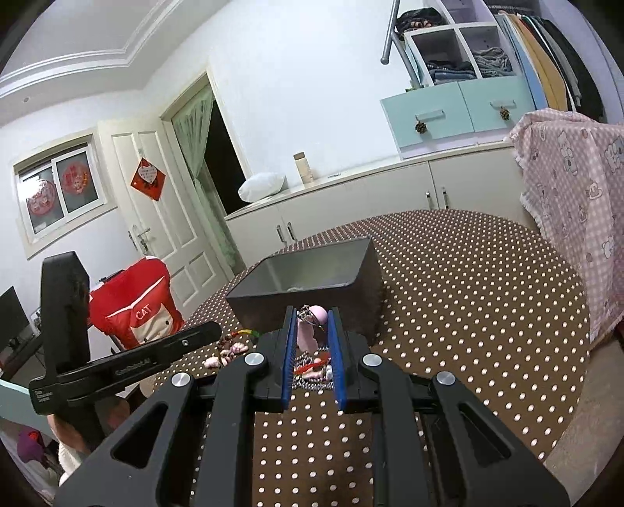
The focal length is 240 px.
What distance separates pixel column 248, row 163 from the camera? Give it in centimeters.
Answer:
Close to 169.5 centimeters.
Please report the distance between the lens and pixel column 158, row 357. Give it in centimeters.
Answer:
It's 12.2 centimeters away.
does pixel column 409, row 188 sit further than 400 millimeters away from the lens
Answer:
Yes
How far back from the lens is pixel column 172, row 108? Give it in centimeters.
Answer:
It's roughly 176.4 centimeters from the lens.
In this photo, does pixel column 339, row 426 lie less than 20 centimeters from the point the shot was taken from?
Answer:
Yes
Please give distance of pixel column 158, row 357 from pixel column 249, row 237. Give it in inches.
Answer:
About 50.5 inches apart.
